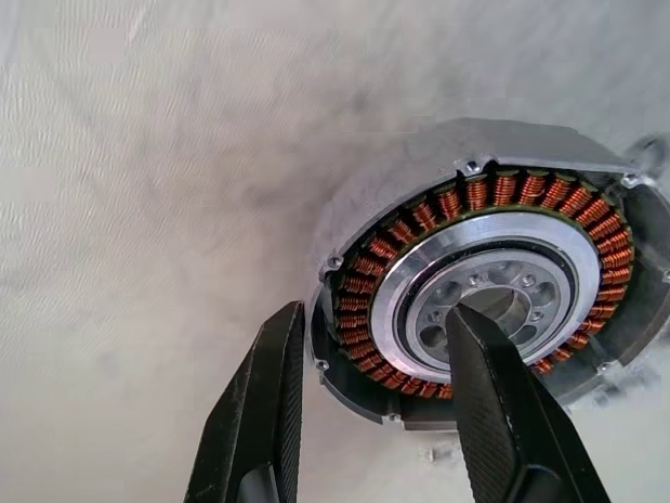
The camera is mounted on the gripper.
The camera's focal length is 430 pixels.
[request] For the motor housing at column 495, row 275 and the point at column 249, row 434, whose distance to the camera is larger?
[reply] the motor housing at column 495, row 275
[request] How far is the point at column 249, row 434 to the motor housing at column 495, row 275?
[reply] 6 centimetres
[request] How far from the camera would you say the point at column 149, row 107 is?
[reply] 10 centimetres
[request] Which sits in front relative to the camera, the point at column 534, row 364 or the point at column 502, row 474?
[reply] the point at column 502, row 474
[request] How far back from the lens is the point at column 336, row 279?
[reply] 10 centimetres
